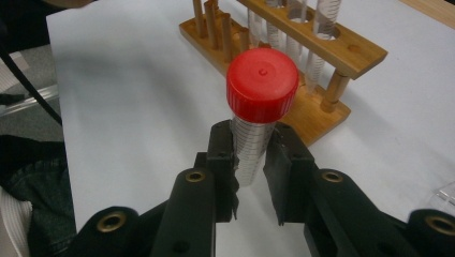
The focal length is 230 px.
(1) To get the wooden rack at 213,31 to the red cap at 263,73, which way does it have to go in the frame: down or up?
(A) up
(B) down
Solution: (B) down
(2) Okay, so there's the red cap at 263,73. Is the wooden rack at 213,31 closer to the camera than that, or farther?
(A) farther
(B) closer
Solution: (A) farther
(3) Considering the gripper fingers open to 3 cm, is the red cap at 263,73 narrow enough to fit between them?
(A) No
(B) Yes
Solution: (B) Yes
